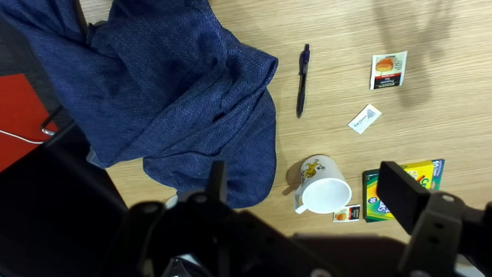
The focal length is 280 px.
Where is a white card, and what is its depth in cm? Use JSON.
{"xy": [368, 115], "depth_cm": 55.5}
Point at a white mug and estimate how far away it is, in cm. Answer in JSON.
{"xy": [323, 191], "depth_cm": 56.8}
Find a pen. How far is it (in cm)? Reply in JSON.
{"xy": [305, 55], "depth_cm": 48.0}
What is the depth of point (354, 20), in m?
0.453
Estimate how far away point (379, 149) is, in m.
0.607
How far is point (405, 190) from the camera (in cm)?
13.2
